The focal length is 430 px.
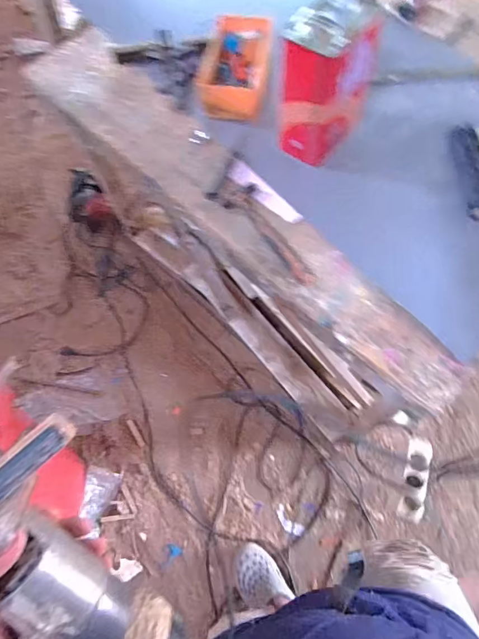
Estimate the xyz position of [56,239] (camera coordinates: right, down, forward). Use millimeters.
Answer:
(-806, -353, 1896)

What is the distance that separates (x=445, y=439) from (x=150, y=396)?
104.1 centimetres

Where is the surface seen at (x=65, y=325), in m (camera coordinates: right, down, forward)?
(-0.691, 0.023, 1.715)

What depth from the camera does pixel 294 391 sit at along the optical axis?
4.740 ft

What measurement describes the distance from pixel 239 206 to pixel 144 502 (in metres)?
1.059

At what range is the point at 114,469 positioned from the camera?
146.3 cm

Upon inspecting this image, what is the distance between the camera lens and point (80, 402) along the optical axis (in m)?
1.565

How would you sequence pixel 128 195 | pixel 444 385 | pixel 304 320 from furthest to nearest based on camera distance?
1. pixel 128 195
2. pixel 304 320
3. pixel 444 385

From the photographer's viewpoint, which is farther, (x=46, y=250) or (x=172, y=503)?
(x=46, y=250)

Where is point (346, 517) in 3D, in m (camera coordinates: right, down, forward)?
(0.346, 0.640, 1.390)

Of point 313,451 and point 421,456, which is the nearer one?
point 421,456

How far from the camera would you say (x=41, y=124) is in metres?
2.118

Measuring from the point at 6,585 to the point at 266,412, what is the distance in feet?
4.036

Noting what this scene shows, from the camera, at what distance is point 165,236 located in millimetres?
1629

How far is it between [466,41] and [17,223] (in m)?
1.801

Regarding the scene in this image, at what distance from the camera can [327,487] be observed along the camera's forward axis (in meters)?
1.430

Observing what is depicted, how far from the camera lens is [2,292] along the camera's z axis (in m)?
1.789

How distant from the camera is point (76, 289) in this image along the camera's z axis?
1.798 meters

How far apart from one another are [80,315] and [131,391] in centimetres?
39.9

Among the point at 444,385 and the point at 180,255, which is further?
the point at 180,255

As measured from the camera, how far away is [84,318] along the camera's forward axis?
1725 mm

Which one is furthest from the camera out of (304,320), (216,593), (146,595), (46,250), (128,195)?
(46,250)

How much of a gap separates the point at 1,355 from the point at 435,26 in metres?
1.705
